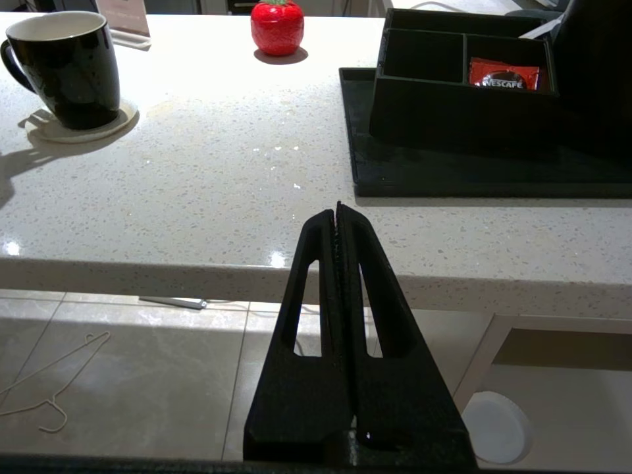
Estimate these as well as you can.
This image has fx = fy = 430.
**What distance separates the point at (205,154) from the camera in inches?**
15.3

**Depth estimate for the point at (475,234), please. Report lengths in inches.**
12.2

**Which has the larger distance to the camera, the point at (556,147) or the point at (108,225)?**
point at (556,147)

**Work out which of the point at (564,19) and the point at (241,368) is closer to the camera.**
point at (564,19)

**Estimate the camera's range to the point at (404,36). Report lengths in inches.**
16.5

